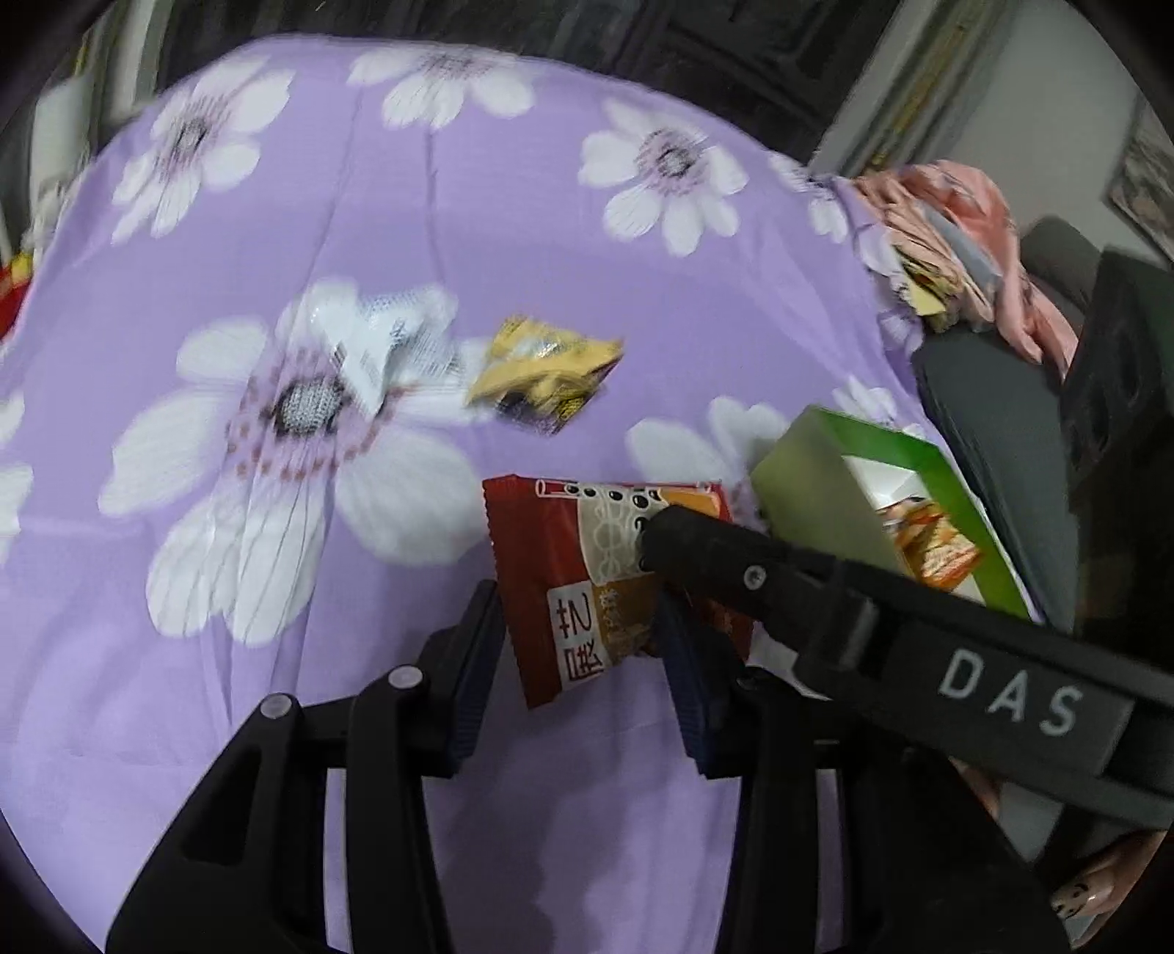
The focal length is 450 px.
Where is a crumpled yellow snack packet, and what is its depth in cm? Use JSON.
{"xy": [544, 375], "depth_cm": 21.9}
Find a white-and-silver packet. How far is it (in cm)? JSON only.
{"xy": [389, 338], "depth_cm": 20.3}
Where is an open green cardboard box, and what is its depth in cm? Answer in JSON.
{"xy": [918, 470], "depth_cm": 33.2}
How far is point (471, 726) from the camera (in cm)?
7.6
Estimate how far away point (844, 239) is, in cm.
55.0
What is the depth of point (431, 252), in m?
0.335
